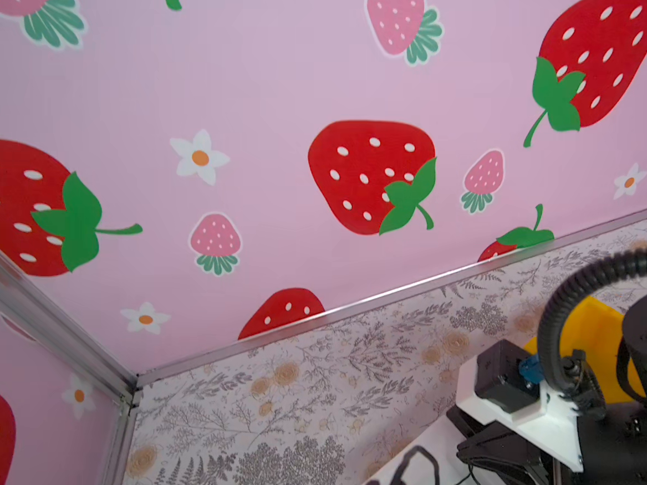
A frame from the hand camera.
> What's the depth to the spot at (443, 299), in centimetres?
58.2 cm
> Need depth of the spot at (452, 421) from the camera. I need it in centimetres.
36.0 cm
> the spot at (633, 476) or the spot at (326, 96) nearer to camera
the spot at (633, 476)
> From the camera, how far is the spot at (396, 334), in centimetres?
55.9 cm
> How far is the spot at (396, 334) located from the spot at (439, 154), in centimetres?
26.0 cm
